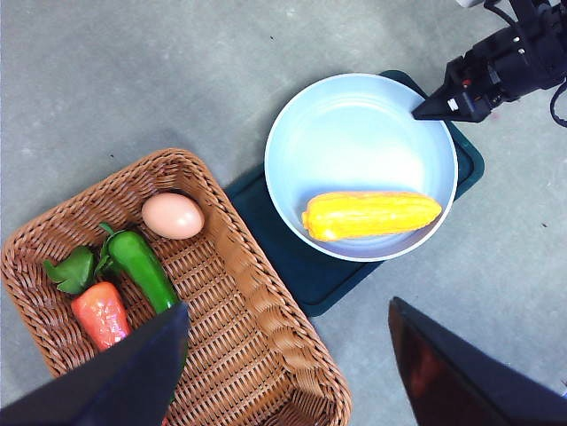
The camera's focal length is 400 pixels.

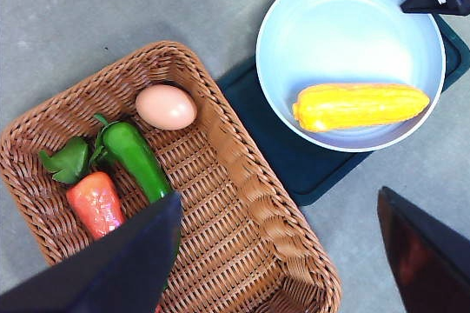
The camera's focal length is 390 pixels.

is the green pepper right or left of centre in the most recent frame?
Left.
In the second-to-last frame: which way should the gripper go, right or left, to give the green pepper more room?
Right.
